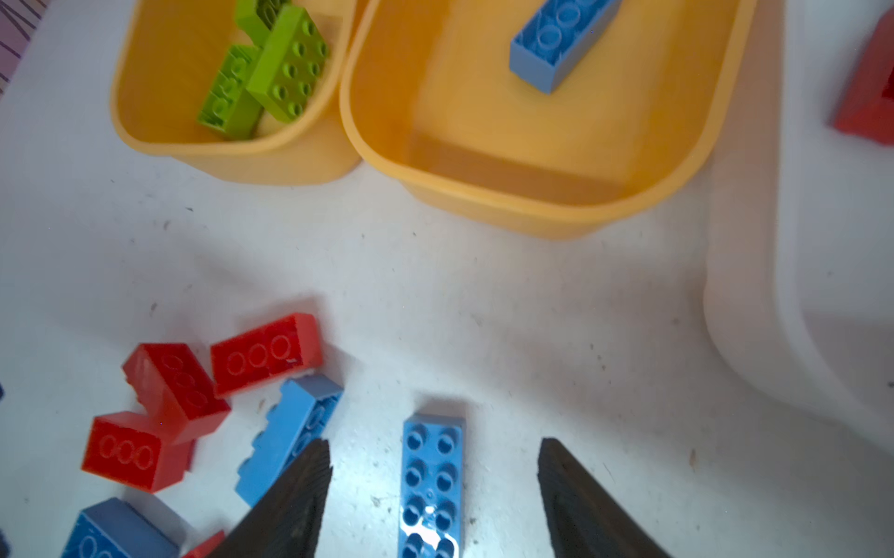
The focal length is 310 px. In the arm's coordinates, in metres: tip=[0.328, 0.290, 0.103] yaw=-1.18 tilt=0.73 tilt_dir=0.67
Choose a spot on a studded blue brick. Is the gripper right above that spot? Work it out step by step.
Studded blue brick: pixel (299, 415)
Spot straight below the gripper: (465, 407)
Offset right in the image ~ -0.085 m
Offset up in the image ~ -0.002 m
Image right, in the arm's axes = (cos(yaw), sin(yaw)) = (cos(-1.18), sin(-1.18)) = (0.381, -0.925)
Image up, in the arm's axes = (-sin(yaw), cos(yaw)) = (0.925, 0.381)
Move = offset right * image right + offset up * image up = -0.085 * (0.381, -0.925) + (-0.002) * (0.925, 0.381) = (-0.034, 0.078) m
New position = tip + move = (0.328, 0.290) + (-0.034, 0.078) = (0.294, 0.368) m
Distance to move = sqrt((-0.034)**2 + 0.078**2) = 0.085 m
Lined up (within 0.02 m)? 0.085 >= 0.02, so no
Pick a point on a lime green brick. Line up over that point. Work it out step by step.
Lime green brick: pixel (287, 74)
Spot straight below the gripper: (465, 407)
Offset right in the image ~ -0.111 m
Offset up in the image ~ 0.204 m
Image right, in the arm's axes = (cos(yaw), sin(yaw)) = (cos(-1.18), sin(-1.18)) = (0.381, -0.925)
Image up, in the arm's axes = (-sin(yaw), cos(yaw)) = (0.925, 0.381)
Move = offset right * image right + offset up * image up = -0.111 * (0.381, -0.925) + 0.204 * (0.925, 0.381) = (0.146, 0.180) m
New position = tip + move = (0.328, 0.290) + (0.146, 0.180) = (0.474, 0.470) m
Distance to move = sqrt(0.146**2 + 0.180**2) = 0.232 m
Lined up before the move (within 0.02 m)? 0.232 >= 0.02, so no
